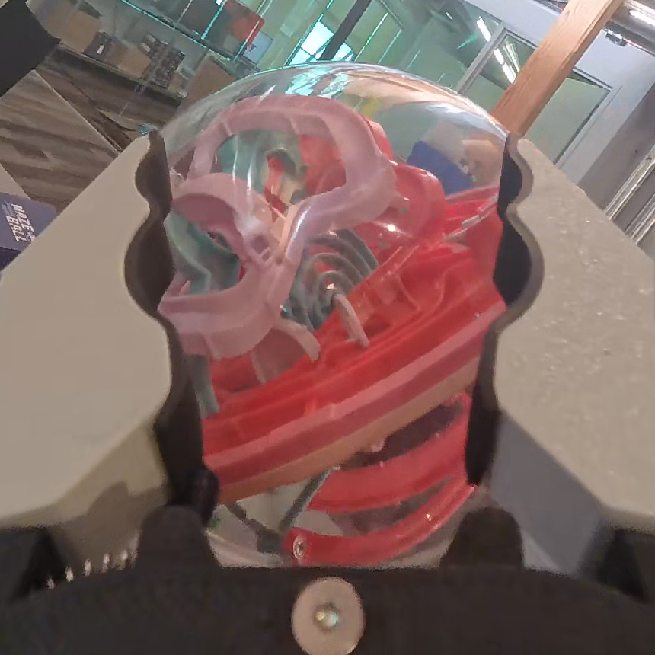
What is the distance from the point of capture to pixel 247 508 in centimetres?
14.3

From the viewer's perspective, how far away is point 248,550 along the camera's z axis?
14.5 cm

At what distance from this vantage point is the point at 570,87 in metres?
4.156

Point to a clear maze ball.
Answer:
(340, 333)

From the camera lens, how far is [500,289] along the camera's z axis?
0.110 meters

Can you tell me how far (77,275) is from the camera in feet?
0.297

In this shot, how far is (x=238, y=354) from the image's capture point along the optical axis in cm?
14.1

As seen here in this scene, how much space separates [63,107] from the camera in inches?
175.24

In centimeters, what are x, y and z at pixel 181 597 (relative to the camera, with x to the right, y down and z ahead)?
(-1.2, 2.1, 5.7)

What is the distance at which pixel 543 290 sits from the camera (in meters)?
0.089

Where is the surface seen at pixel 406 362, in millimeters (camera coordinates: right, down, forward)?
(17, 6, 136)
